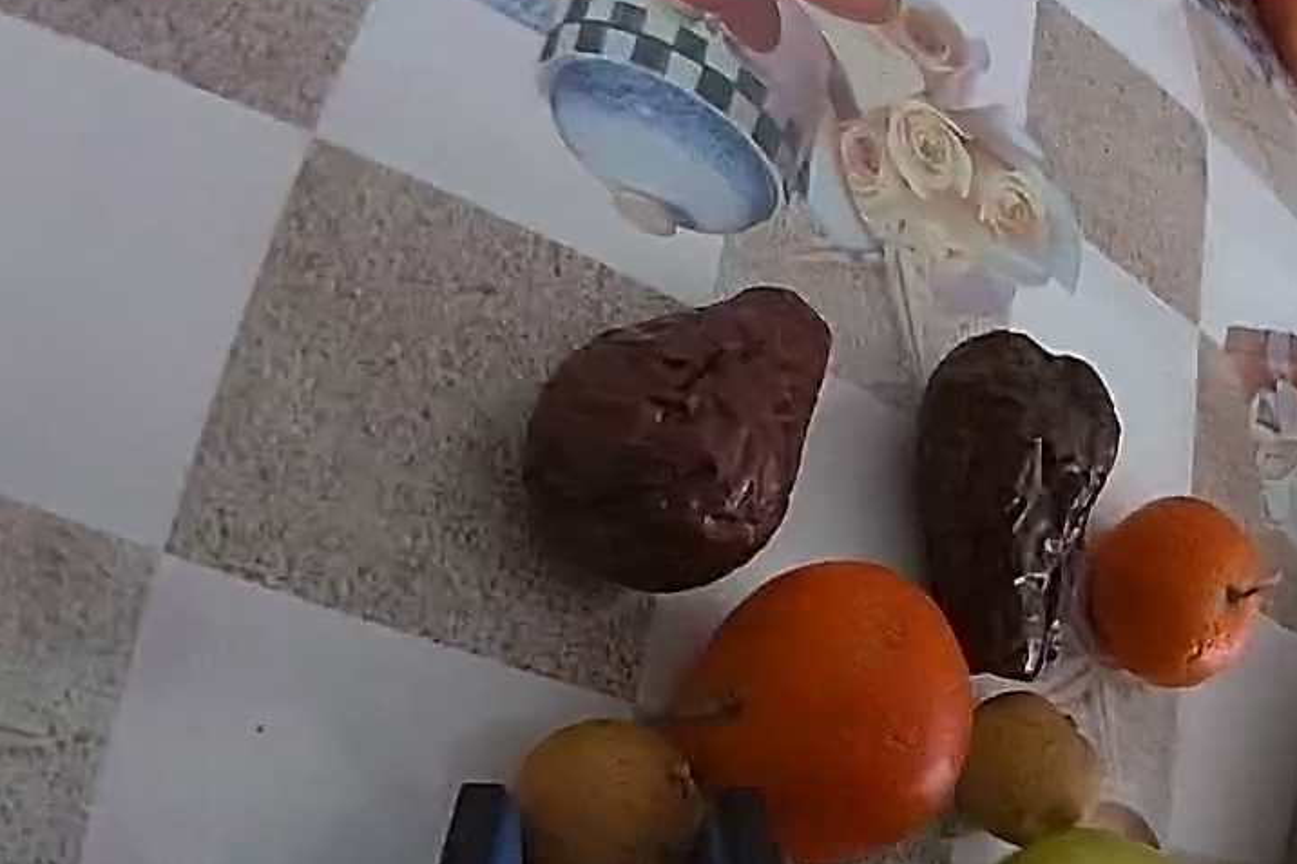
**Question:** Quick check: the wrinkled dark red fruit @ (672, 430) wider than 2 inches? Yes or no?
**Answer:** no

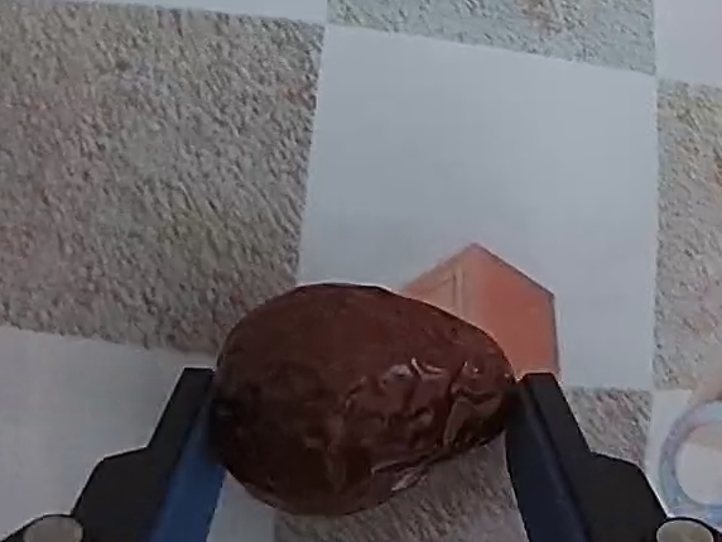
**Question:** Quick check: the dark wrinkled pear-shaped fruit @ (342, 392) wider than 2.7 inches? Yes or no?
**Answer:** no

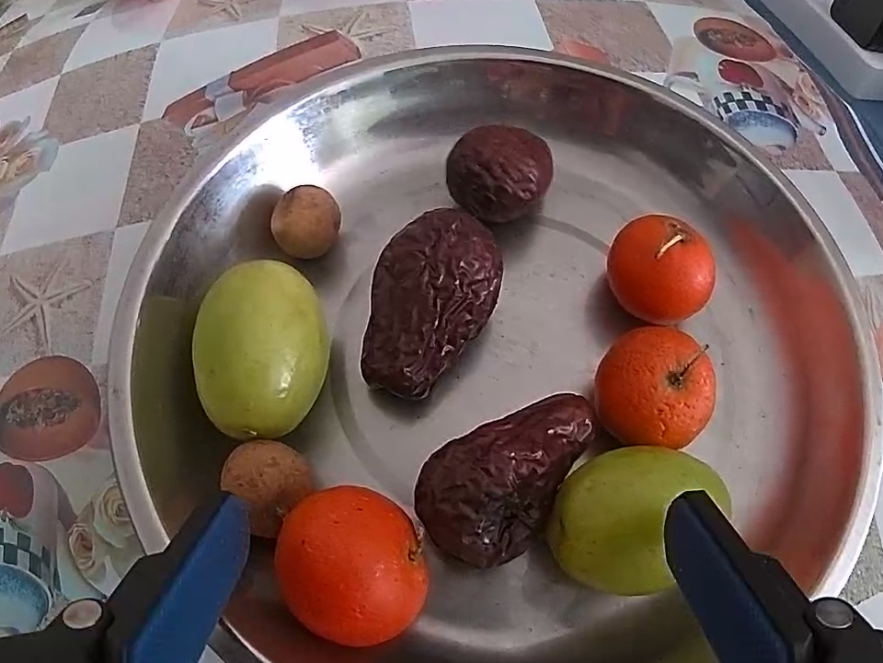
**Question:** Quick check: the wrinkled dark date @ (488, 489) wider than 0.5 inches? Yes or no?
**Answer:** yes

